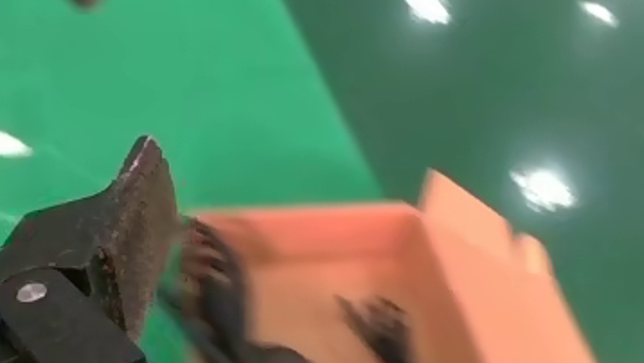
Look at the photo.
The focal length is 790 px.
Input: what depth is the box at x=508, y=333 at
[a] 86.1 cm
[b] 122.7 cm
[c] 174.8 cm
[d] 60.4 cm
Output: d
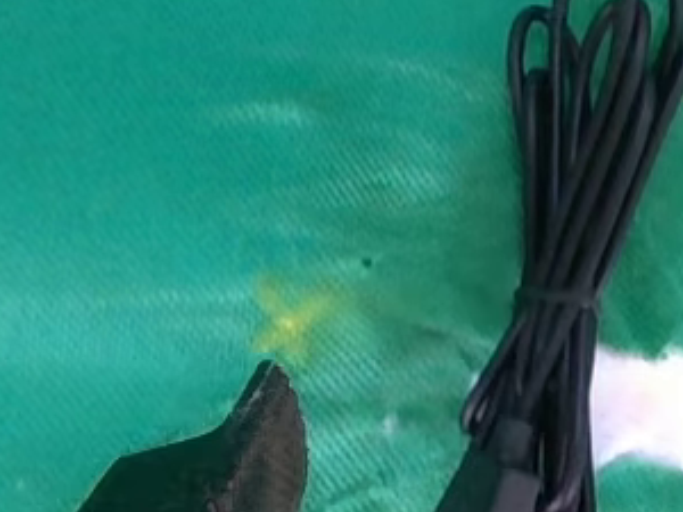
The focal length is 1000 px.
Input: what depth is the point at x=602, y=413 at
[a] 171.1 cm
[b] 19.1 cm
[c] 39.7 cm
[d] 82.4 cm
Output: b
